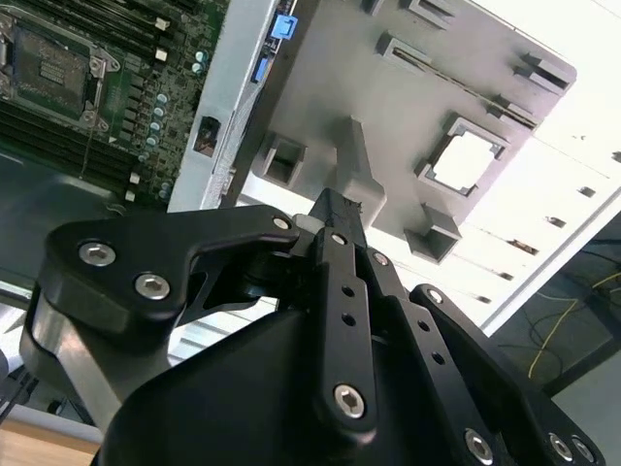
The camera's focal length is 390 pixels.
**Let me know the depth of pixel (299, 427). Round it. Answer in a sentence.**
I'd say 6 centimetres.

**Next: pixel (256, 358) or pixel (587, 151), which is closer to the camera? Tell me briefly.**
Closer: pixel (256, 358)

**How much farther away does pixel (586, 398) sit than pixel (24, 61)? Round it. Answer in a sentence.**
My estimate is 133 centimetres.

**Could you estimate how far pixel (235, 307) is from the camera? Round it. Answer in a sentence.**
It's about 11 centimetres away.

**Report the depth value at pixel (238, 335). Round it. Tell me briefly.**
8 centimetres or so.

